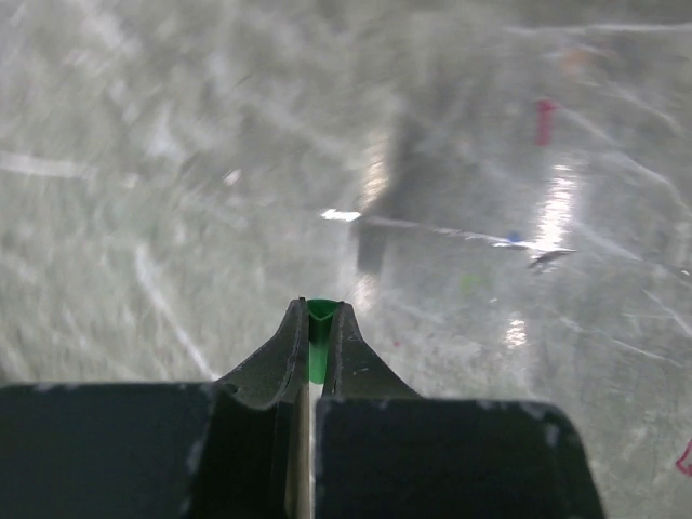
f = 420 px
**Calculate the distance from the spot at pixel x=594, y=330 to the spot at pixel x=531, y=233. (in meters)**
0.05

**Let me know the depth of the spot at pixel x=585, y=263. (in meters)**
0.17

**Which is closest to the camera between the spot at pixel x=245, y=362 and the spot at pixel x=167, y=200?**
spot at pixel x=245, y=362

